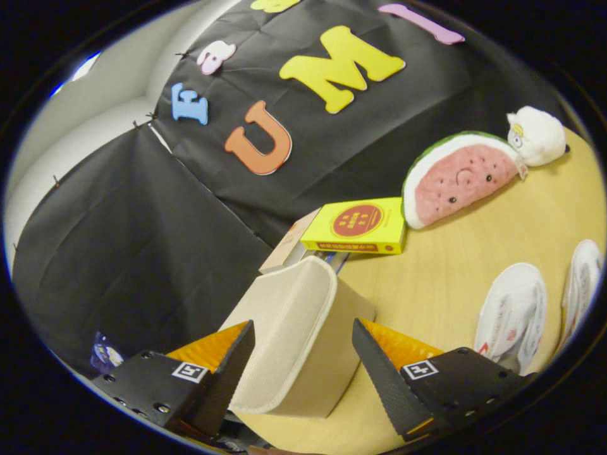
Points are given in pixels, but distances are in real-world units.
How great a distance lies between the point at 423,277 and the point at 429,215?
149 millimetres

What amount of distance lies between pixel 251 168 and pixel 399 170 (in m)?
0.63

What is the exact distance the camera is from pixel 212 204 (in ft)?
3.44

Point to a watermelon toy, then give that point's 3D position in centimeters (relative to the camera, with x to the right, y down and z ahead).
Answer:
(457, 177), at (28.8, -11.1, 29.0)

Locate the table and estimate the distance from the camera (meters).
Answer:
(441, 278), 0.270 meters

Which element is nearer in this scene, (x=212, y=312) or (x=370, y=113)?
(x=370, y=113)

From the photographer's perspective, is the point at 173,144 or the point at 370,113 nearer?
the point at 370,113

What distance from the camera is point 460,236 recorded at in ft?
0.98

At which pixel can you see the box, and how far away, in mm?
(296, 341), 179 mm

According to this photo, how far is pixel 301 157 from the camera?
0.76 m

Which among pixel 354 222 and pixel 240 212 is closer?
pixel 354 222

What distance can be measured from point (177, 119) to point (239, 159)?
0.58 metres

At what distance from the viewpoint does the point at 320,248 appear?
1.714 feet

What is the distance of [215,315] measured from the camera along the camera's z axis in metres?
0.89

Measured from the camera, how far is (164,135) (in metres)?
0.97

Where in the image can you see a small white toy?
(536,136)

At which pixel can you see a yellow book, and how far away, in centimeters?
(358,225), 48.6 centimeters

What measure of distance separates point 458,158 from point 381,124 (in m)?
0.36

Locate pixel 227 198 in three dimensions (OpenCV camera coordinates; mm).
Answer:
(-418, -186, 1057)

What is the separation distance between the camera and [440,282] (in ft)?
0.88

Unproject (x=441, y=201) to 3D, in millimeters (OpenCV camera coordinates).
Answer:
(268, -60, 328)

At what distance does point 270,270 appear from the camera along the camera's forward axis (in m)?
0.59
